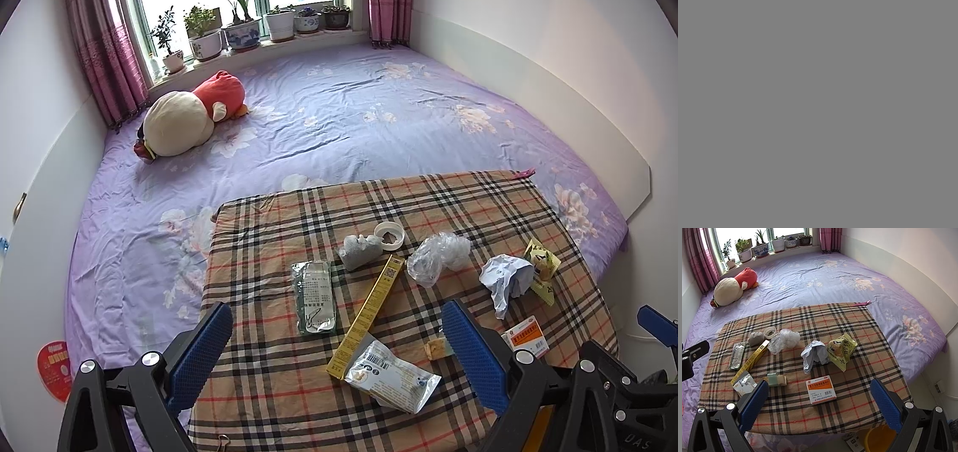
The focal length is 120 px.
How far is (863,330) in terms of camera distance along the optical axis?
1.124ft

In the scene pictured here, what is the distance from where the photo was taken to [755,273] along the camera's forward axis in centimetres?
97.2

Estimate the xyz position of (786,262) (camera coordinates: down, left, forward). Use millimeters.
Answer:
(-1016, 439, 1347)

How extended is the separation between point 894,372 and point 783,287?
1034mm

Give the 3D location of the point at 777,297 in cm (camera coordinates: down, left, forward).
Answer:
(-34.1, 33.5, 89.5)

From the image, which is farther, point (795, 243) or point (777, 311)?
point (795, 243)

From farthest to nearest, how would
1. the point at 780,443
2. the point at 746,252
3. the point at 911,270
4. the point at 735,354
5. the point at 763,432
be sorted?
the point at 746,252 → the point at 911,270 → the point at 780,443 → the point at 735,354 → the point at 763,432

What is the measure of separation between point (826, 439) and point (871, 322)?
483 millimetres

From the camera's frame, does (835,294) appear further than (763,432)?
Yes

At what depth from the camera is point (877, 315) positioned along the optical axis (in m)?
0.75

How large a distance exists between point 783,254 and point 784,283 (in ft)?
2.60

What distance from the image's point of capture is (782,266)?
1283mm

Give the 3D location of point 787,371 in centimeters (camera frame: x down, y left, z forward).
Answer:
(7.1, 7.4, 26.7)

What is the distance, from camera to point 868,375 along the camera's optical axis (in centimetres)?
25.3

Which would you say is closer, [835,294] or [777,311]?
[777,311]

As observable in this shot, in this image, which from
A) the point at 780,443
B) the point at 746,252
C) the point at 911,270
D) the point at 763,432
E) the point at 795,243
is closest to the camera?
the point at 763,432

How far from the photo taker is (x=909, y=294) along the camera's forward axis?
0.86 m

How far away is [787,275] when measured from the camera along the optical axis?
1.13m

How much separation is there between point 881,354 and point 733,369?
0.39m

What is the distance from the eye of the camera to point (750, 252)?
114.6cm

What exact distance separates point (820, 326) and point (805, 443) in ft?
1.50

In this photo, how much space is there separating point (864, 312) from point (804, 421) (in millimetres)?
369

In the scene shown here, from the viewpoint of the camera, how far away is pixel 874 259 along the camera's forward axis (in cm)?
107.3
